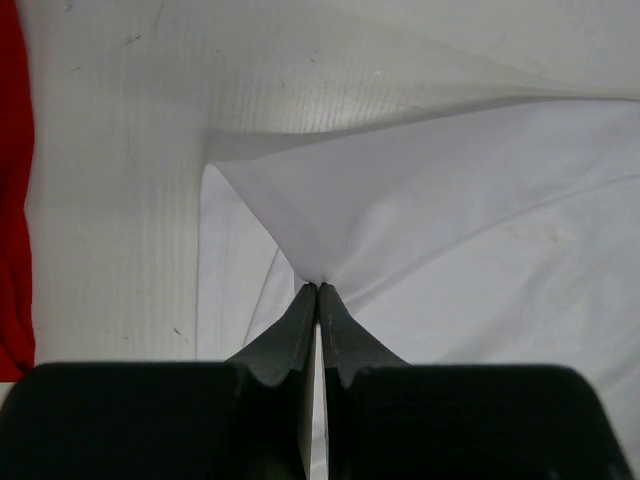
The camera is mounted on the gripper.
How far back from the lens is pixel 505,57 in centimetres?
about 22.0 cm
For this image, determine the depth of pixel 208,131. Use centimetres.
about 21.3 cm
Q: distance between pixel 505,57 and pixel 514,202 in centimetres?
about 9.2 cm
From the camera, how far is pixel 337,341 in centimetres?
about 8.8 cm
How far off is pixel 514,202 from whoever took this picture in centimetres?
about 26.3 cm
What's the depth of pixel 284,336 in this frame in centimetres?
about 9.1 cm
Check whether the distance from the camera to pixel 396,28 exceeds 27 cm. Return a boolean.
false
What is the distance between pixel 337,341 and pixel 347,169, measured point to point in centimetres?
about 15.9 cm
